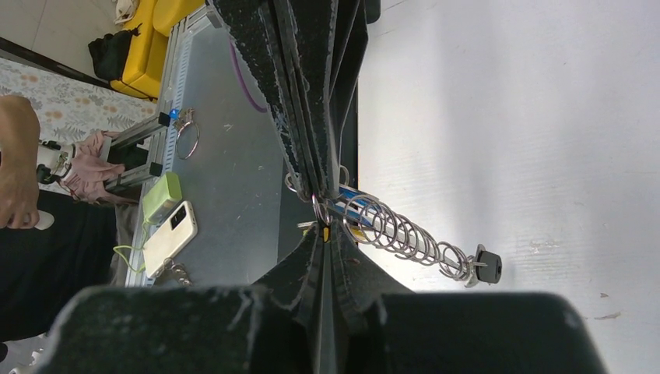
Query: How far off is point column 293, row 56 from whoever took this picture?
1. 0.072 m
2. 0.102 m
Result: 2
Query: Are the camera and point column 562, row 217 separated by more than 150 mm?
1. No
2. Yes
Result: 2
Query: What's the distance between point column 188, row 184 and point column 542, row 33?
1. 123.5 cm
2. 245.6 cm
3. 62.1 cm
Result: 3
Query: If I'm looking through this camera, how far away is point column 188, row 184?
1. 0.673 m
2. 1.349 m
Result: 1
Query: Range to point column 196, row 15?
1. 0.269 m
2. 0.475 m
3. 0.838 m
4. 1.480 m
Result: 3
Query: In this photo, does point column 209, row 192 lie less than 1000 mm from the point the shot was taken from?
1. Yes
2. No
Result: 1
